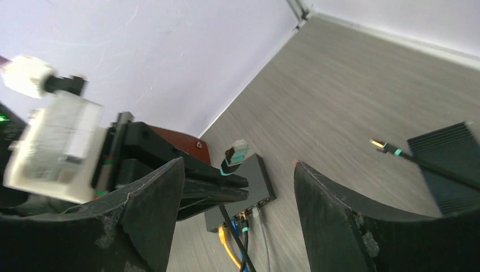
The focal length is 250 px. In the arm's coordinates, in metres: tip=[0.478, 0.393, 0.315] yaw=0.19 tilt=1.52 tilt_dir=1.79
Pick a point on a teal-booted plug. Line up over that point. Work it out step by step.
Teal-booted plug: pixel (235, 154)
Spot straight below the gripper: (359, 247)
Gap right in the picture ≈ -0.013 m
Gap up in the picture ≈ 0.020 m
Picture right, in the arm's axes = (cos(yaw), sin(yaw)) = (cos(0.19), sin(0.19)) = (0.982, 0.189)
Picture up, in the arm's axes = (-sin(yaw), cos(yaw)) = (-0.189, 0.982)
Move = gap right × picture right + gap up × picture up = -0.013 × (0.982, 0.189) + 0.020 × (-0.189, 0.982) = (-0.017, 0.017) m
New position = tip + move = (0.478, 0.393) + (-0.017, 0.017) = (0.461, 0.410) m
Distance to move = √((-0.017)² + 0.017²) = 0.024 m
Lined up before the move (within 0.02 m)? 0.024 ≥ 0.02, so no
